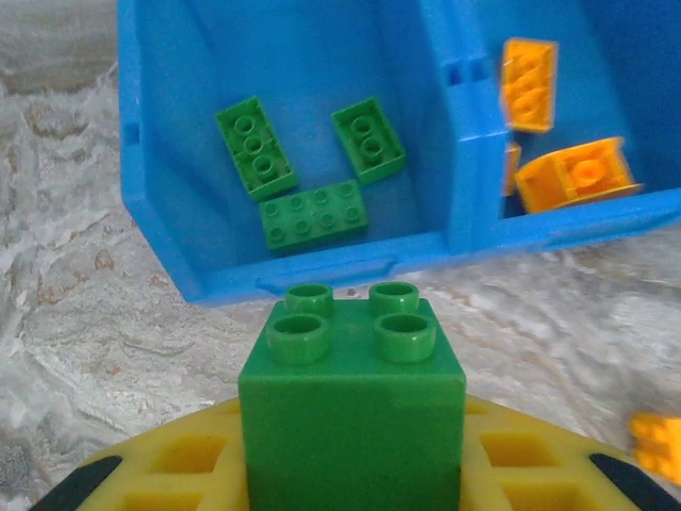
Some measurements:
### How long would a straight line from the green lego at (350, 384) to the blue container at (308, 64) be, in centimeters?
Around 30 cm.

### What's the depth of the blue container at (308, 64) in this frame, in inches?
Maybe 12 in.

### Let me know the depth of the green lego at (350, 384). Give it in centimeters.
I'd say 6 cm.

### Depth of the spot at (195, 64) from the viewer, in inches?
11 in, roughly.

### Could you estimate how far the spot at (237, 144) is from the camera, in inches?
Roughly 11 in from the viewpoint.

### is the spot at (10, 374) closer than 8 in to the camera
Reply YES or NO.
NO

